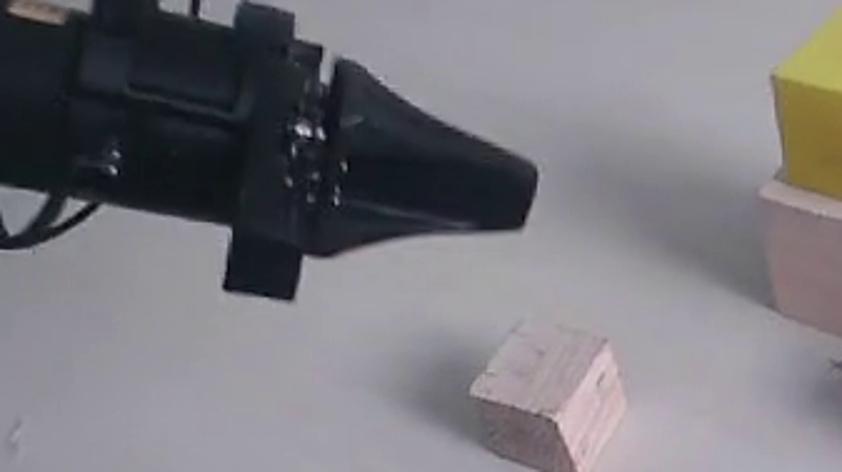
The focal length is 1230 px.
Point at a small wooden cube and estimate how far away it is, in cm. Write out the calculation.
Pixel: (548, 395)
Edge pixels: (488, 366), (616, 429)
Size in the image = √((616 - 488)² + (429 - 366)²) = 143 px
Actual size ≈ 6.8 cm
Distance = focal length × actual size / size in the image = 1230 × 6.8 / 143 = 58.5 cm
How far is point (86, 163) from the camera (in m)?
0.394
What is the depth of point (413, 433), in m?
0.624
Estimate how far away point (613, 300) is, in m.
0.650
